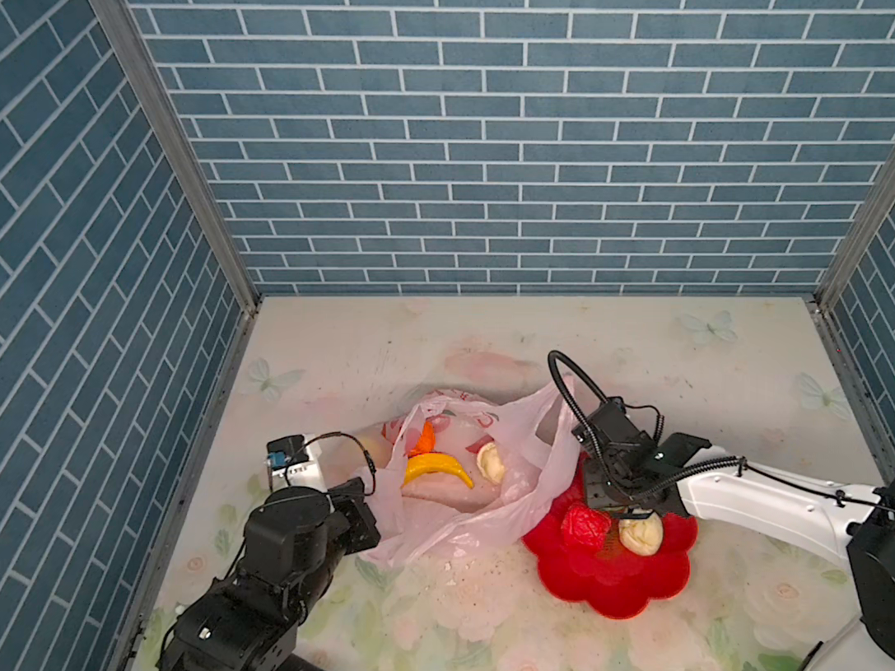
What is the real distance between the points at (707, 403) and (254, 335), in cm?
86.3
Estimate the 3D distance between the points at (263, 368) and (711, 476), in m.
0.847
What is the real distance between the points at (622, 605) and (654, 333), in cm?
55.3
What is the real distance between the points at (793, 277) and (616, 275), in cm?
36.8
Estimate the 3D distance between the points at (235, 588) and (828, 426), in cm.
95.4
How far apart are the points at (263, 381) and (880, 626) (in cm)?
98.8
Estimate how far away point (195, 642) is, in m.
0.492
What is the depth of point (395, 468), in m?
0.825
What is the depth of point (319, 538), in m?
0.545
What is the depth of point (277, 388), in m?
1.089
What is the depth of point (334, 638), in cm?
82.4
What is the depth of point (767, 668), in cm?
80.4
